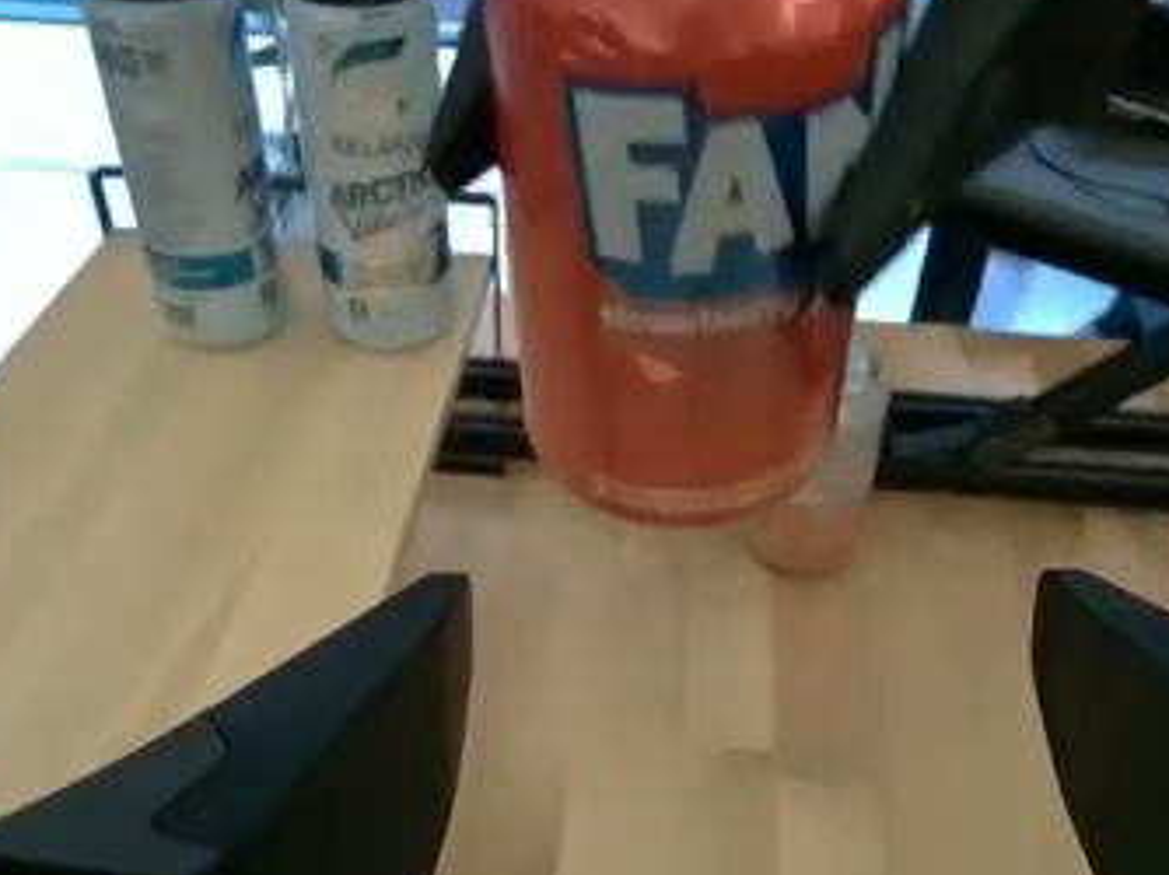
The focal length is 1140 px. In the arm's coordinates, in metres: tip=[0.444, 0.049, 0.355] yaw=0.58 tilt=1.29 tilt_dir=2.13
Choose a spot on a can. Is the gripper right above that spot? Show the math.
Can: pixel (698, 148)
Spot straight below the gripper: below the image
Gap right in the image ~ -0.002 m
Gap up in the image ~ 0.073 m
Image right, in the arm's axes = (cos(yaw), sin(yaw)) = (cos(0.58), sin(0.58)) = (0.836, 0.548)
Image up, in the arm's axes = (-sin(yaw), cos(yaw)) = (-0.548, 0.836)
Move = gap right * image right + gap up * image up = -0.002 * (0.836, 0.548) + 0.073 * (-0.548, 0.836) = (-0.042, 0.060) m
Goal = tip + move = (0.444, 0.049) + (-0.042, 0.060) = (0.402, 0.109) m
Length of the move = sqrt((-0.042)**2 + 0.060**2) = 0.073 m
Lined up (within 0.02 m)? 0.073 >= 0.02, so no
